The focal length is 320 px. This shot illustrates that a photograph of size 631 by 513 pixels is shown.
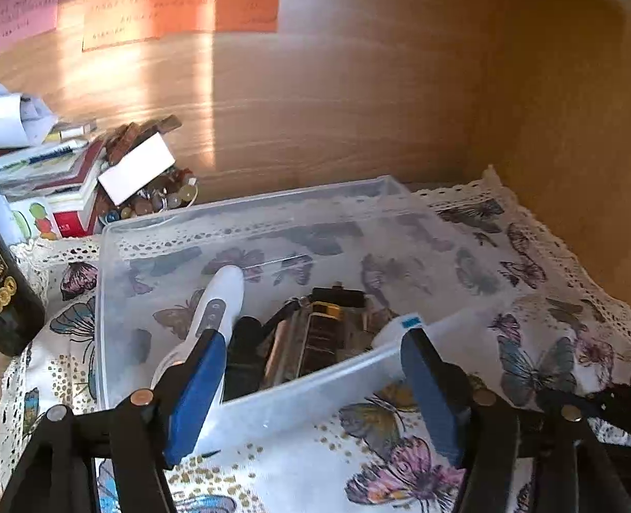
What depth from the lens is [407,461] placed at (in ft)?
0.544

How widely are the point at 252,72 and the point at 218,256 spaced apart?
0.197 metres

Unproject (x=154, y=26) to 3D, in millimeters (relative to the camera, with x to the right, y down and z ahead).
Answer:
(-157, -223, 219)

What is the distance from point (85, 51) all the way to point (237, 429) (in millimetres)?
356

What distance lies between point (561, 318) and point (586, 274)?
0.335 feet

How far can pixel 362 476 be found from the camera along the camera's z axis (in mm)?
158

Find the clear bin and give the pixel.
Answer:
(303,399)

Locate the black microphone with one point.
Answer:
(243, 333)

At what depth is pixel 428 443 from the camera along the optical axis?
0.175m

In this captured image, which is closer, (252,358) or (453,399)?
(453,399)

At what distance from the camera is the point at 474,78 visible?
380 millimetres

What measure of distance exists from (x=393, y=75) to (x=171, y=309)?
1.192 ft

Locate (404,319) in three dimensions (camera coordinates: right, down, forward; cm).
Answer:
(6.0, 4.2, 20.6)

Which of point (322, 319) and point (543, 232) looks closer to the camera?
point (322, 319)

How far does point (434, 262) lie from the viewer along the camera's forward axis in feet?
1.032

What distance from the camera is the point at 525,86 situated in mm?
308

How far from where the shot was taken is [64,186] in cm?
19.1

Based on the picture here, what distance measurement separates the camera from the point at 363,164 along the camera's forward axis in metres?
0.425
